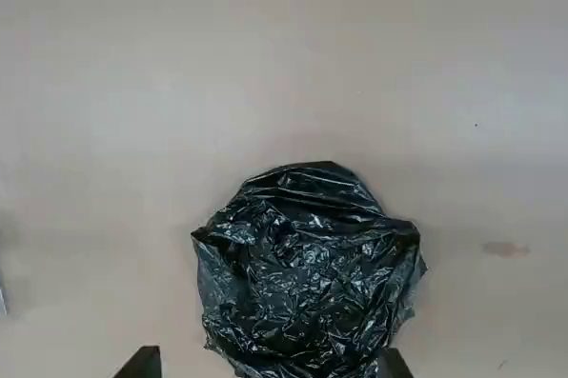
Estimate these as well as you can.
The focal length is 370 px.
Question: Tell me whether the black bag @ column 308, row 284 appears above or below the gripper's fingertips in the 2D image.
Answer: Above.

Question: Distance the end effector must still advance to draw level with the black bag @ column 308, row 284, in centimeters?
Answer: Approx. 41.4 centimeters.

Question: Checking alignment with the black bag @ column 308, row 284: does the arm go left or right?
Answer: Right.

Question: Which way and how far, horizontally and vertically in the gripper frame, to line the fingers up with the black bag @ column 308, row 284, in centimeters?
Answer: Right by 2.7 centimeters, then down by 8.1 centimeters.

